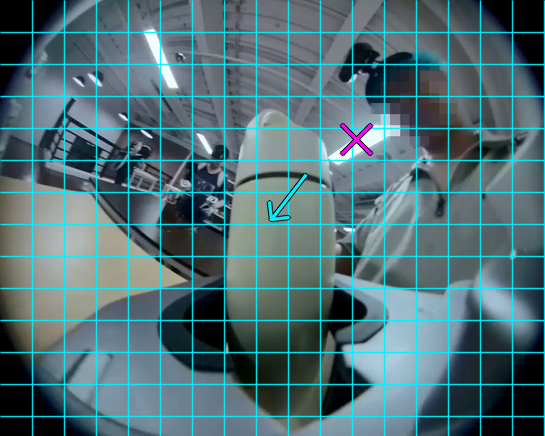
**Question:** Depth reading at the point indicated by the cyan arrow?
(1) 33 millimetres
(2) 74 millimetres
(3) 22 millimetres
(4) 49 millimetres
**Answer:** (4) 49 millimetres

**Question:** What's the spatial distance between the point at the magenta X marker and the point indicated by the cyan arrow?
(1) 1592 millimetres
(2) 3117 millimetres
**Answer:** (1) 1592 millimetres

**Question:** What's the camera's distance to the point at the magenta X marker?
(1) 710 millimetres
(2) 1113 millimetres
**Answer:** (2) 1113 millimetres

